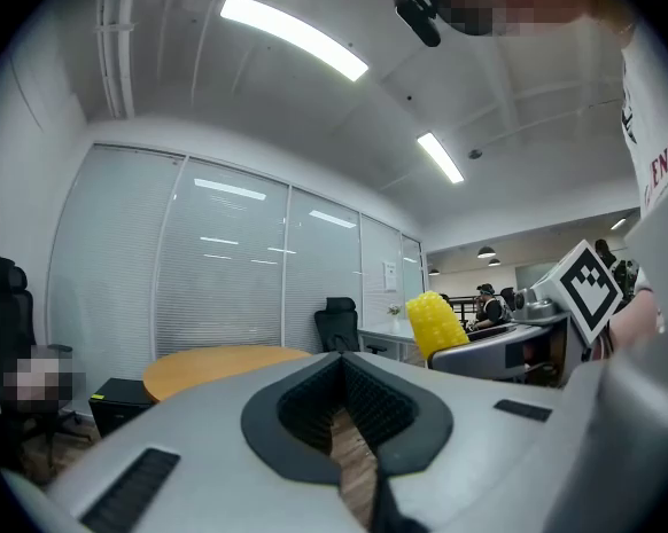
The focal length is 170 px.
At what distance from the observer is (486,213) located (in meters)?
2.83

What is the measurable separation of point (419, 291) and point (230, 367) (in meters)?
3.46

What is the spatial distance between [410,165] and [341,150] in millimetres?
1419

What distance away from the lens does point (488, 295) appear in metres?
2.15

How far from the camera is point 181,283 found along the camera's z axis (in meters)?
1.11

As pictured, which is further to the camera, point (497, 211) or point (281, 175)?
point (497, 211)

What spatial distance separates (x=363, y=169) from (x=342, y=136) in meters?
0.65

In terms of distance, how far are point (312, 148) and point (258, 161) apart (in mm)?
882

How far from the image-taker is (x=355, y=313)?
1927 mm

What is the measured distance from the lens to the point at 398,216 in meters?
3.25

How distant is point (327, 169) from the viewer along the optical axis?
226.6 cm

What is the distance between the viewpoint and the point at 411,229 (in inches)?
137.22

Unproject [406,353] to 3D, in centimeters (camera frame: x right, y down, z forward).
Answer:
(121.0, 146.2, 256.9)

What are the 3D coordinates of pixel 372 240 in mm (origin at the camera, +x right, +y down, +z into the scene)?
(584, -405, 2580)

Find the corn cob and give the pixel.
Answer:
[437, 321]

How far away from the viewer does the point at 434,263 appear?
214.12 inches

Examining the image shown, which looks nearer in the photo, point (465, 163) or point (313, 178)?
point (313, 178)

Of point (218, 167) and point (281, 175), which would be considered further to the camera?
point (281, 175)
